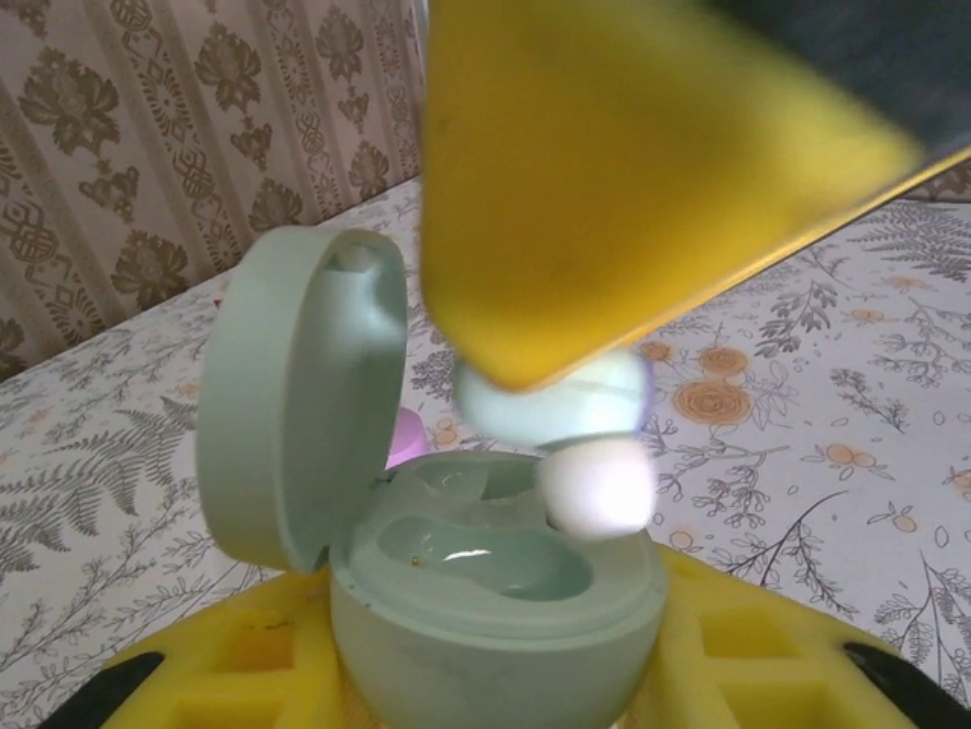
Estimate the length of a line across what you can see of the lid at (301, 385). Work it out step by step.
Actual size ≈ 3.5 cm
Endpoints: (278, 569), (321, 230)
Size in pixels = sqrt((321 - 278)^2 + (569 - 230)^2) = 342 px
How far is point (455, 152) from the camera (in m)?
0.046
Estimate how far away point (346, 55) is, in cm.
63.3
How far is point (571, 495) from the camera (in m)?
0.061
